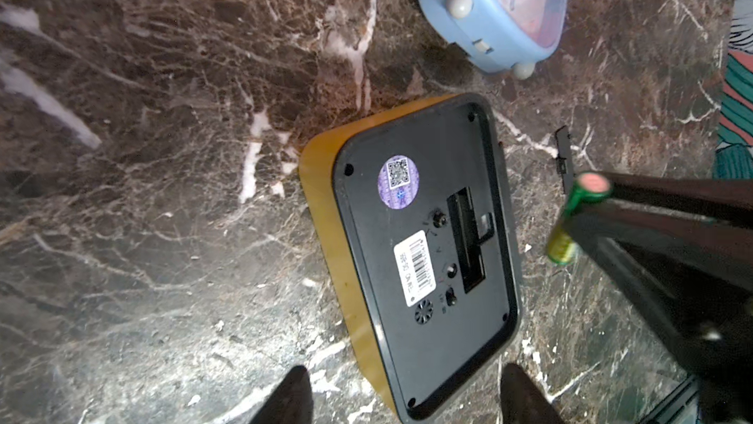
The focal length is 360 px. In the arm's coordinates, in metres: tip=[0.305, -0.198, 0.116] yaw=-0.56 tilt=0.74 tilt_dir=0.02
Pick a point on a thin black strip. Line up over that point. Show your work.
Thin black strip: at (563, 154)
Where the gripper would land: (279, 277)
Gap right in the picture ≈ 0.243 m
Gap up in the picture ≈ 0.052 m
Picture right, in the arm's axes = (cos(yaw), sin(yaw)) = (cos(-0.56), sin(-0.56)) = (0.847, -0.531)
Picture up, in the arm's axes = (-sin(yaw), cos(yaw)) = (0.531, 0.847)
Move = gap right × picture right + gap up × picture up = 0.243 × (0.847, -0.531) + 0.052 × (0.531, 0.847) = (0.233, -0.085) m
New position = tip + move = (0.305, -0.198) + (0.233, -0.085) = (0.538, -0.283) m
Distance to move = √(0.233² + (-0.085)²) = 0.248 m
Lined up already (within 0.02 m)? 0.248 ≥ 0.02, so no
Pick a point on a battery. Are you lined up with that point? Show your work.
Battery: at (562, 247)
Where the gripper would land: (279, 277)
Gap right in the picture ≈ 0.103 m
Gap up in the picture ≈ 0.014 m
Picture right, in the arm's axes = (cos(yaw), sin(yaw)) = (cos(-0.56), sin(-0.56)) = (0.847, -0.531)
Picture up, in the arm's axes = (-sin(yaw), cos(yaw)) = (0.531, 0.847)
Move = gap right × picture right + gap up × picture up = 0.103 × (0.847, -0.531) + 0.014 × (0.531, 0.847) = (0.095, -0.043) m
New position = tip + move = (0.305, -0.198) + (0.095, -0.043) = (0.400, -0.241) m
Distance to move = √(0.095² + (-0.043)²) = 0.104 m
Lined up (within 0.02 m)? 0.104 ≥ 0.02, so no
